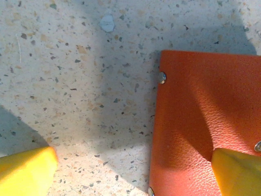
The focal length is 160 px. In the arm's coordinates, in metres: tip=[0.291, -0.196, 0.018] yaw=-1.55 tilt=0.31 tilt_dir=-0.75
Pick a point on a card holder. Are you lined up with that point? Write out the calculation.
Card holder: pixel (204, 118)
Going straight down, the gripper lands at: (129, 148)
Gap right in the picture ≈ 0.039 m
Gap up in the picture ≈ 0.023 m
Picture right, in the arm's axes = (cos(yaw), sin(yaw)) = (cos(-1.55), sin(-1.55)) = (0.021, -1.000)
Picture up, in the arm's axes = (-sin(yaw), cos(yaw)) = (1.000, 0.021)
Move = gap right * picture right + gap up * picture up = 0.039 * (0.021, -1.000) + 0.023 * (1.000, 0.021) = (0.024, -0.039) m
Goal = tip + move = (0.291, -0.196) + (0.024, -0.039) = (0.315, -0.235) m
Length of the move = sqrt(0.024^2 + (-0.039)^2) = 0.046 m
Lined up (within 0.02 m)? 0.046 >= 0.02, so no
